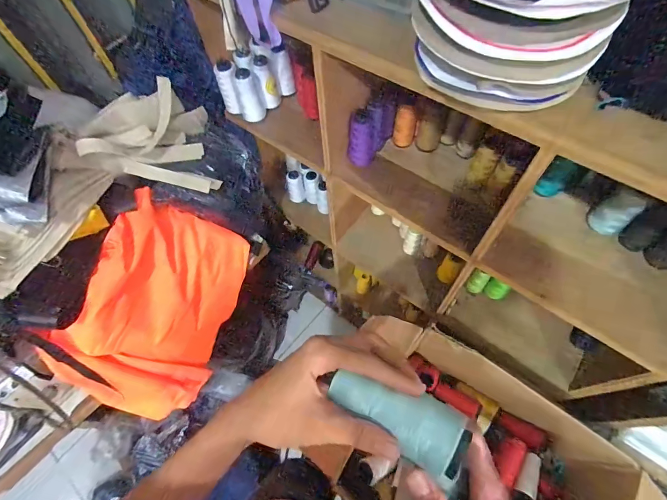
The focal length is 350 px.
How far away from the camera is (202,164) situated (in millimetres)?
822

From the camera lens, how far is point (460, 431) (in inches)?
9.83

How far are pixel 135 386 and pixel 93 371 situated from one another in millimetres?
113

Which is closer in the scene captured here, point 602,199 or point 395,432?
point 395,432

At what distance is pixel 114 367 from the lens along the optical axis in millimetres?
765

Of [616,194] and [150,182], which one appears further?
[150,182]

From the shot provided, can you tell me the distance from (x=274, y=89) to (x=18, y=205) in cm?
53.3

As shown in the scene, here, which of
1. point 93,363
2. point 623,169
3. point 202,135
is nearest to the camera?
point 623,169

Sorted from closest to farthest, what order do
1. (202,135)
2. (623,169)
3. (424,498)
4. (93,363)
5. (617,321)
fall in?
1. (424,498)
2. (623,169)
3. (617,321)
4. (93,363)
5. (202,135)

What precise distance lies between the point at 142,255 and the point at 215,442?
558mm

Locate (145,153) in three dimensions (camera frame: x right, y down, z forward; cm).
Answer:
(-39.6, -20.4, 72.7)

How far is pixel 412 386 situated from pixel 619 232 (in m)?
0.564

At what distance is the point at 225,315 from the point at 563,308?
772 millimetres

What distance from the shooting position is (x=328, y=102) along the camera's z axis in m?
0.591

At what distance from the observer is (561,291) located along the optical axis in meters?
0.596

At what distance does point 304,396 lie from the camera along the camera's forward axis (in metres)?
0.273

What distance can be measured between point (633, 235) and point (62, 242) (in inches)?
39.77

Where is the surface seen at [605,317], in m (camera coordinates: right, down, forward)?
(0.453, 0.113, 0.575)

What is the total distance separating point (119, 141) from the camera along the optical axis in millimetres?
735

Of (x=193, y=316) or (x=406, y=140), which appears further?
(x=193, y=316)

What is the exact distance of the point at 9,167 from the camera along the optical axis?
1.821ft

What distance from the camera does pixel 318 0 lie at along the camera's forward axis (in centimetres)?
50.1

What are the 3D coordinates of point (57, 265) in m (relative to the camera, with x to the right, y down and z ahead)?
(-0.508, 0.028, 0.636)
